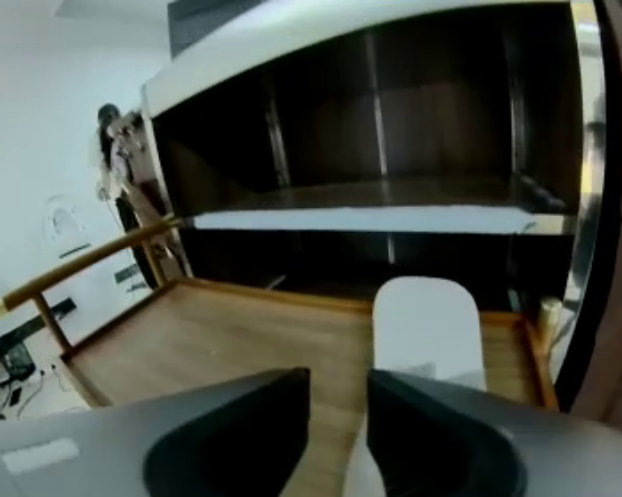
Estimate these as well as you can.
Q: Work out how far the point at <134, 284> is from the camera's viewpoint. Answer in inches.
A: 92.0in.
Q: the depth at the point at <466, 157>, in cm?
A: 60.5cm.
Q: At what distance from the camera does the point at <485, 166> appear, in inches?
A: 23.2in.
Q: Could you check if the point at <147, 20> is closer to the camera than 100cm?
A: No.
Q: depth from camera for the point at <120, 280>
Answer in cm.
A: 221.8cm.
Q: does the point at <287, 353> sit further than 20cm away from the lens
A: Yes.
